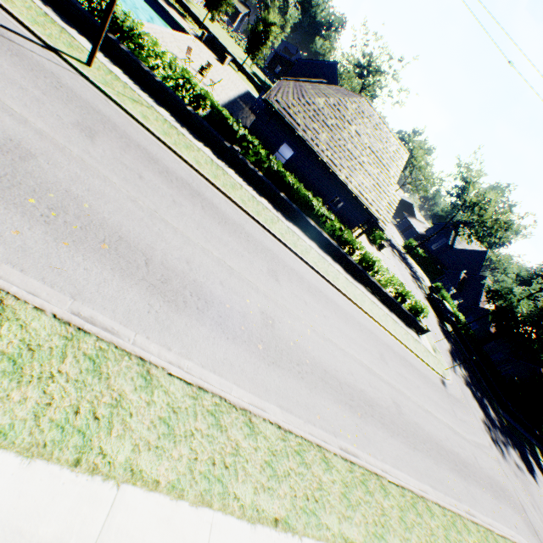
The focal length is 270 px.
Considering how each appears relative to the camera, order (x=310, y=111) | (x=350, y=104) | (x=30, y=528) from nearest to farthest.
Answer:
(x=30, y=528) → (x=310, y=111) → (x=350, y=104)

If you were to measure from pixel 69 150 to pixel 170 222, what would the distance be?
321 centimetres

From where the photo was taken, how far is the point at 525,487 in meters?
18.7

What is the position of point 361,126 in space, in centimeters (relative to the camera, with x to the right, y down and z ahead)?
(636, -1028, 1930)

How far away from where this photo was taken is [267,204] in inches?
611

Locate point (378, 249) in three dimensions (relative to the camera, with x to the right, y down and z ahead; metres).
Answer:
(12.97, -2.61, 32.81)

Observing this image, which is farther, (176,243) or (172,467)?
(176,243)

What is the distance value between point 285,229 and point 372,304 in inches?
321

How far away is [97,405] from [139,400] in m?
0.70

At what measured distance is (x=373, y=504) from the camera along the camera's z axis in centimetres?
764

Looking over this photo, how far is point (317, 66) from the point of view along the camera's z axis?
158ft

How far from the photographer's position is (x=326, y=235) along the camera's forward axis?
17594 mm

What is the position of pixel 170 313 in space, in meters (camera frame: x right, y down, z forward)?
(-2.52, 1.04, 6.75)

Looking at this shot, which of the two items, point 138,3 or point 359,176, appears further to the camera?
point 138,3

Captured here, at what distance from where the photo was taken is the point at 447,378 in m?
20.6

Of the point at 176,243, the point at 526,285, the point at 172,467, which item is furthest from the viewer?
the point at 526,285

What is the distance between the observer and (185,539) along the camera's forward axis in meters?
4.33

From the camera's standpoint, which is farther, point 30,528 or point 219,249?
point 219,249

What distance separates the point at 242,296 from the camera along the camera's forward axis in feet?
30.0

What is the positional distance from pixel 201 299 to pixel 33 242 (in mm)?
3871

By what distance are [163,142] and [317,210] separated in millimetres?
9567

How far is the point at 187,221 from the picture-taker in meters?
9.45

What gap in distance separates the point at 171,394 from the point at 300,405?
415 cm
